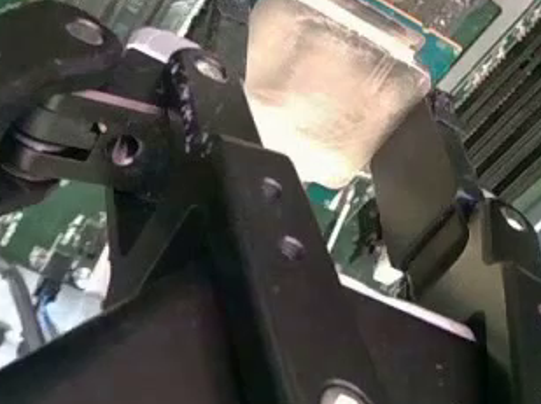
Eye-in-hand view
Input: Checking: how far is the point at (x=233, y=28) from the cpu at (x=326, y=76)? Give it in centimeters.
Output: 2.5
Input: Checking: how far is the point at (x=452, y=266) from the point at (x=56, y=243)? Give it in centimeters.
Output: 16.6
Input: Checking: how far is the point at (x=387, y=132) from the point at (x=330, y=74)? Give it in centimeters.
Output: 2.1
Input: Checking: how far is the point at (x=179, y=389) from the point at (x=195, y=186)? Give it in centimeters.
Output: 3.2
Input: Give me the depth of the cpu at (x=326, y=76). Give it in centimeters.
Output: 14.3
